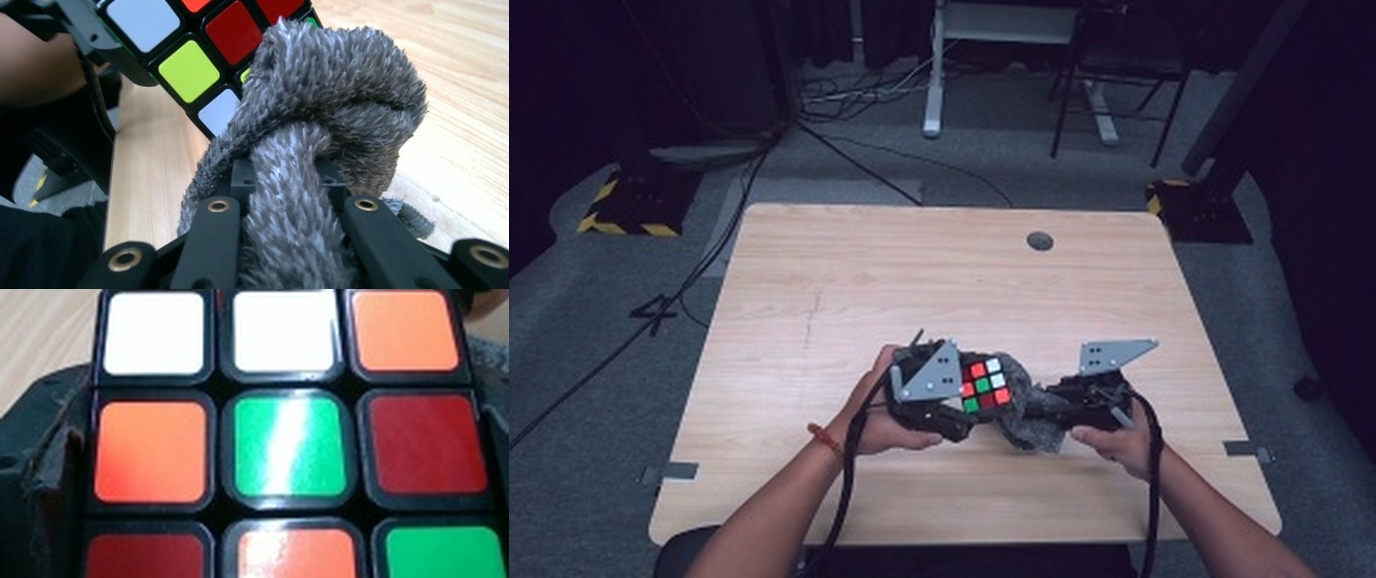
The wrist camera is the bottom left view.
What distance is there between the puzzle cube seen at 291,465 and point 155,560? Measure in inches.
0.9 inches
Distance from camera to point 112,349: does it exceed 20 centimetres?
Nope
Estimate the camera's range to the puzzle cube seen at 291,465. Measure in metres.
0.088 metres
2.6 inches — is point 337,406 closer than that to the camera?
Nope
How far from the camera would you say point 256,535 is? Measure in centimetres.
8.2 centimetres
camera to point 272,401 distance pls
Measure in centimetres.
9.2 centimetres
